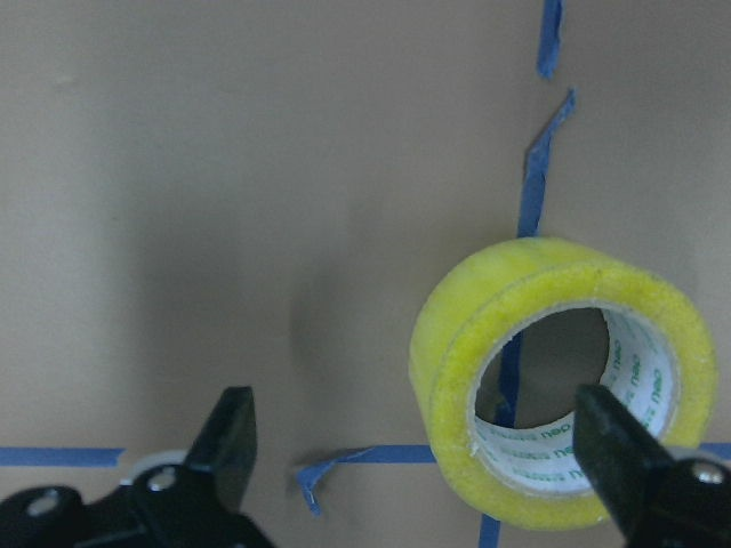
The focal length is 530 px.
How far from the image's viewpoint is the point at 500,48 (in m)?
0.212

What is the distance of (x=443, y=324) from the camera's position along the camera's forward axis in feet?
0.665

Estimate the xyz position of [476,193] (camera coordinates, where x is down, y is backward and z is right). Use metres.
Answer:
(-0.033, -0.226, 0.043)

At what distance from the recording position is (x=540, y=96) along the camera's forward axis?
8.58 inches

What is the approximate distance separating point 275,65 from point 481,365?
0.139 meters

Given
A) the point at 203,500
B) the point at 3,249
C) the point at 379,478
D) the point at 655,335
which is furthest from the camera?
the point at 379,478

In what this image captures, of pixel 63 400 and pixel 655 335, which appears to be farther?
pixel 63 400

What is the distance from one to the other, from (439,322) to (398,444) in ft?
0.256

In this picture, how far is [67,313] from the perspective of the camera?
0.227 m

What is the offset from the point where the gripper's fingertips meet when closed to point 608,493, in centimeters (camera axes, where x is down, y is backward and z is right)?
(1.2, 3.6, 4.2)

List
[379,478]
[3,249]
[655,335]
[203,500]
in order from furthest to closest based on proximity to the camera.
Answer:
[379,478] → [3,249] → [655,335] → [203,500]

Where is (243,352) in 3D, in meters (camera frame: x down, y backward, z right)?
(0.035, -0.237, -0.058)

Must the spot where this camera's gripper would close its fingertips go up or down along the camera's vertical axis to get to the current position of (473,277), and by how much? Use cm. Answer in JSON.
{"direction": "up", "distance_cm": 3.6}

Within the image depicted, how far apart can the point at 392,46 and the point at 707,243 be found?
164mm

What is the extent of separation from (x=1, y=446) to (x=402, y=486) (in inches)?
7.30

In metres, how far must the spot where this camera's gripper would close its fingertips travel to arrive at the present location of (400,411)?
0.094

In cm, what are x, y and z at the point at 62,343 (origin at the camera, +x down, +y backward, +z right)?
(3.1, -23.0, -13.5)

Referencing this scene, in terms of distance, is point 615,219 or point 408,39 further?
point 615,219

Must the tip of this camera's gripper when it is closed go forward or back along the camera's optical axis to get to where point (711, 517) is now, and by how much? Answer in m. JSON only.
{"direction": "back", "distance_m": 0.072}

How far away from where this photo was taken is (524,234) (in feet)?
0.762

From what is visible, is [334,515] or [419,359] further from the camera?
[334,515]

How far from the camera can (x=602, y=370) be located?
0.251m

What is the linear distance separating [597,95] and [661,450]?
158 mm

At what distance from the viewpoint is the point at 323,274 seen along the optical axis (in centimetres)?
23.1

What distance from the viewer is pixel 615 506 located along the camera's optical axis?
4.70 inches

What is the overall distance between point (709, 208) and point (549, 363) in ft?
0.321

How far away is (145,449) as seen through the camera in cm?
24.5
